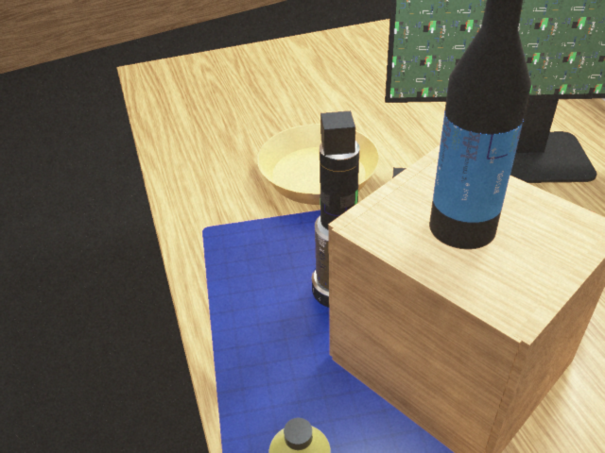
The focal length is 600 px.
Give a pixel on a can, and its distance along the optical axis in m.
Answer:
(337, 184), 0.790 m

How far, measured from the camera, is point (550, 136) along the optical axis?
1.26 metres

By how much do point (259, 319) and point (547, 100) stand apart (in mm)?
690

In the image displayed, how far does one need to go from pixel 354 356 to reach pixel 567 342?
0.27m

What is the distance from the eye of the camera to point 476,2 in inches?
39.76

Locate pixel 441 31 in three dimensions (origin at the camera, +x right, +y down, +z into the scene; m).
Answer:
(0.243, -0.340, 1.045)

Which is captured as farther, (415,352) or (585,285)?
(415,352)

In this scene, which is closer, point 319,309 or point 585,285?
point 585,285

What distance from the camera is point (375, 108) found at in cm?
139.2

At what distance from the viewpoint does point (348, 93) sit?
4.746ft

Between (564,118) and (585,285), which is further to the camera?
(564,118)

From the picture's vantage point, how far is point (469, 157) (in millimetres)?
588

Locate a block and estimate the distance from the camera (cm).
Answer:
(337, 132), 74.2 cm

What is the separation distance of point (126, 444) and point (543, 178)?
45.54 inches

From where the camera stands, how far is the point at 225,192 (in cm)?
117.1

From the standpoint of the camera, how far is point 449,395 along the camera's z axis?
2.284ft

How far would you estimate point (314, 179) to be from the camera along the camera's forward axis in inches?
46.63

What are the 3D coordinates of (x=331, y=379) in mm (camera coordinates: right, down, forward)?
(40, 215, 838)

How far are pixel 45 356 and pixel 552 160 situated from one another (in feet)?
4.68

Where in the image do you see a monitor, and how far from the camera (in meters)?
[551, 59], 1.075 meters
